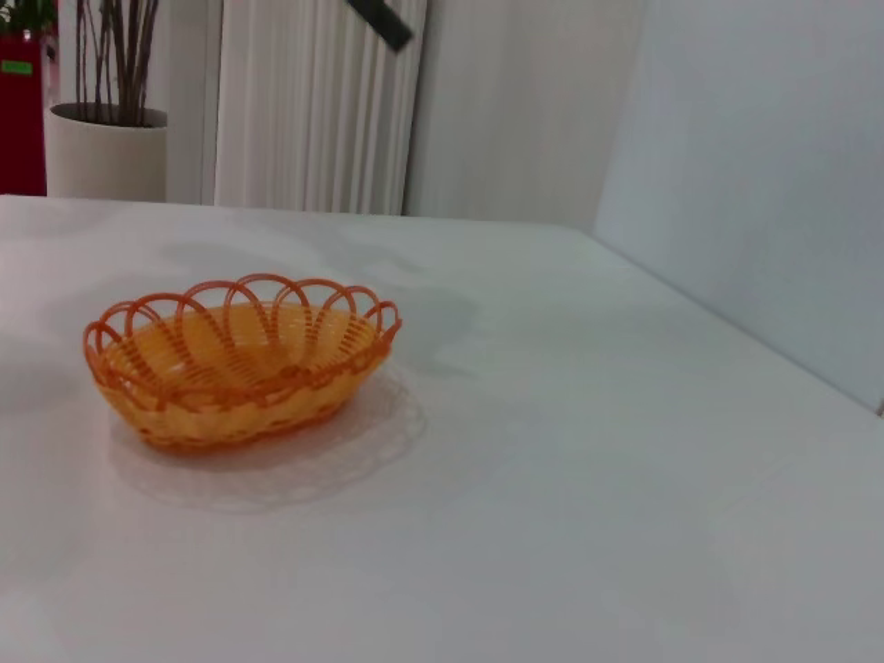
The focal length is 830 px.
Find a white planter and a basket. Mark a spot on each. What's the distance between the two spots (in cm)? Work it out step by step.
White planter: pixel (105, 149), depth ≈ 214.3 cm
Basket: pixel (236, 359), depth ≈ 47.3 cm
Gap in the image plane ≈ 89.5 cm
Depth gap = 214.3 - 47.3 = 167.0 cm
Total distance = √(gap in the image plane² + depth gap²) = √(89.5² + 167.0²) = 189.5 cm
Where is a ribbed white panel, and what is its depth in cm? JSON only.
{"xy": [312, 102], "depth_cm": 168.9}
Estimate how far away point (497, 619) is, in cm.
31.7
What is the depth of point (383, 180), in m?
1.80
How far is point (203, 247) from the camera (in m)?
0.67
